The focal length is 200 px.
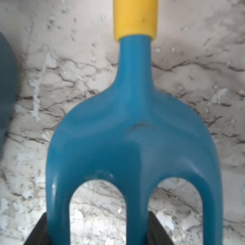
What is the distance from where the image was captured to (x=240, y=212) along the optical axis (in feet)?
0.426

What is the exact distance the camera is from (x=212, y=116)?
126 millimetres

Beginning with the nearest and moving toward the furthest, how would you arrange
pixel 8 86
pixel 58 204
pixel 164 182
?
pixel 58 204 → pixel 8 86 → pixel 164 182

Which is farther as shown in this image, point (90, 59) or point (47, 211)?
point (90, 59)

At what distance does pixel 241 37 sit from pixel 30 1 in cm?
13.4

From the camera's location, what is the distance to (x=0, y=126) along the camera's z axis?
11.6 centimetres

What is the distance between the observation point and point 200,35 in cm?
12.3

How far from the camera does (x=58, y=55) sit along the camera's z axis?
5.00 inches

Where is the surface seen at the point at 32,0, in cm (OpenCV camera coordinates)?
(-6.3, -7.9, 12.5)

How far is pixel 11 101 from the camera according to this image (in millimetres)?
120

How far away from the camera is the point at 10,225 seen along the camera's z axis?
0.138 m

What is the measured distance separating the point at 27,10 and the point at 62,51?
3.8cm

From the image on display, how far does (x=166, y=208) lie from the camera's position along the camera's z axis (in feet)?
0.432

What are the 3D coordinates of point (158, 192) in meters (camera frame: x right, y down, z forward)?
(0.021, 0.041, 0.131)

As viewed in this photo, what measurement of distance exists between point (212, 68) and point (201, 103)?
20 millimetres

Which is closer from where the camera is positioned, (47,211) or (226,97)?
(47,211)

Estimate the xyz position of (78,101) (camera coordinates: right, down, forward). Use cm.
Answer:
(-3.0, -1.3, 12.9)

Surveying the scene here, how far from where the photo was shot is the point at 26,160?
0.134m

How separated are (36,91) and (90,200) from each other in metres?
0.079

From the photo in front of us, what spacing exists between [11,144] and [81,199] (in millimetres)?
62

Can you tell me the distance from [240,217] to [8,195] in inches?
5.99

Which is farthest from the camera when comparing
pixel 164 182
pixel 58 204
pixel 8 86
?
pixel 164 182
